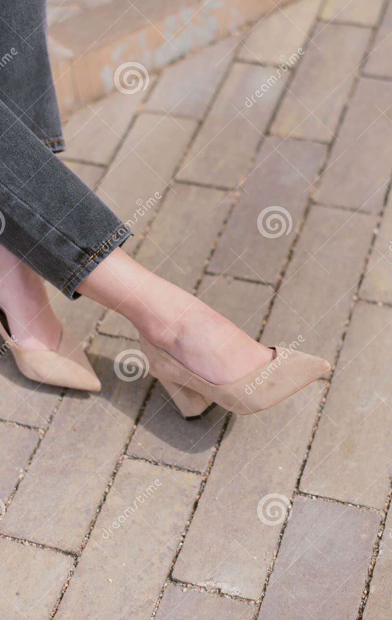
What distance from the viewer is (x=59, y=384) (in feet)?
6.52

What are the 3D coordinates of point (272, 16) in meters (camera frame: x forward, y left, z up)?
(3.05, -0.31, 1.17)

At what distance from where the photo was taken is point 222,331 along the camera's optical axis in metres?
1.79

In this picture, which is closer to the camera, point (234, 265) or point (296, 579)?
point (296, 579)

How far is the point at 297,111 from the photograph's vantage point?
8.81 ft

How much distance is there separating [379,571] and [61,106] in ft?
6.17

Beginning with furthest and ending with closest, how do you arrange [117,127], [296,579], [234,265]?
[117,127], [234,265], [296,579]

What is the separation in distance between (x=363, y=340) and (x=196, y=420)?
1.66 feet

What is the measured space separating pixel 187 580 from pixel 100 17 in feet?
6.80

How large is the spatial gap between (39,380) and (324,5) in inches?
78.4

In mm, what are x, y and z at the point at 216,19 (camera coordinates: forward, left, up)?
(2944, -77, 1114)

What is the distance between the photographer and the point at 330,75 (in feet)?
9.18

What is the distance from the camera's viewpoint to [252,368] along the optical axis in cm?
177

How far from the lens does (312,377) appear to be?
1.77 meters

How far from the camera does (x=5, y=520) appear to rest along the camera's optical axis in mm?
1795

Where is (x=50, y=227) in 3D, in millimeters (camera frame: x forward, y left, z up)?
(1643, 309, 177)

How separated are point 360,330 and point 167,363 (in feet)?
1.92

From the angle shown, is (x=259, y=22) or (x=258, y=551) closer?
(x=258, y=551)

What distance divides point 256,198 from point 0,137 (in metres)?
1.01

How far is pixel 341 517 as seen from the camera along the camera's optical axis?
1760 mm

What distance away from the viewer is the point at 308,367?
1.76 meters

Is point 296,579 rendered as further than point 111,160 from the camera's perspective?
No

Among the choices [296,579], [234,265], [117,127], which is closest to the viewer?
[296,579]
